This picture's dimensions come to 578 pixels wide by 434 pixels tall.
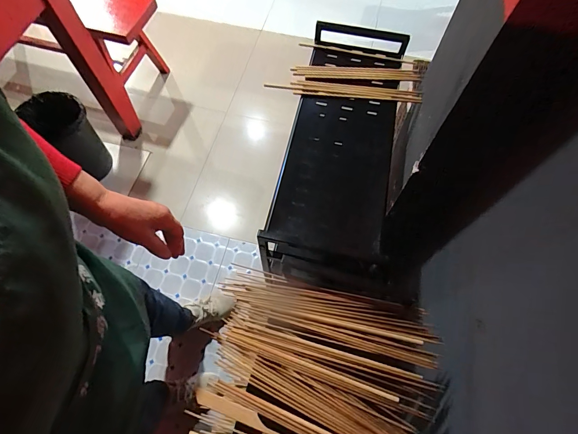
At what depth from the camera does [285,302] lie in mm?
587

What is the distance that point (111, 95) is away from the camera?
1280mm

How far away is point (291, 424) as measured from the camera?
1.688ft

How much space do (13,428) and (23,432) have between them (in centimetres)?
1.1

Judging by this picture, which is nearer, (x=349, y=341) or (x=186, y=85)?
(x=349, y=341)

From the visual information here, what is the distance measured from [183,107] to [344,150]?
1.030 m

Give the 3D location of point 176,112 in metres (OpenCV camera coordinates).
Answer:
(-0.493, -0.458, 1.495)

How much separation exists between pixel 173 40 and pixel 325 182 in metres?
1.426

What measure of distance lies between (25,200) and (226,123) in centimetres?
132.2

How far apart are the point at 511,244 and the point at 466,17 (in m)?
0.496

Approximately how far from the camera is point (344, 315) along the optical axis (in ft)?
1.900

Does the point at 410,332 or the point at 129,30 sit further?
the point at 129,30

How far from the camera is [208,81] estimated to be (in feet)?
5.671

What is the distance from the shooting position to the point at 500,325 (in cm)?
61.9

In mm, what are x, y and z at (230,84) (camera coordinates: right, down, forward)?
(-289, -659, 1697)

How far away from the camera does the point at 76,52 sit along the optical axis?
1.104 m

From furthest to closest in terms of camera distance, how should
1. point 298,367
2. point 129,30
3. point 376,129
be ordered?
1. point 129,30
2. point 376,129
3. point 298,367

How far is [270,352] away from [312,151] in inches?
15.74

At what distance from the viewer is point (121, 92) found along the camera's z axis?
1.350 meters

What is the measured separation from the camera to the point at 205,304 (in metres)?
1.088

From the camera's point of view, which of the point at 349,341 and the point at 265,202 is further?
the point at 265,202

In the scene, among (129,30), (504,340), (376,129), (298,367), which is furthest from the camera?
(129,30)

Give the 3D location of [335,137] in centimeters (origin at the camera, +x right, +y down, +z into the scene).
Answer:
(10.0, -17.1, 73.4)
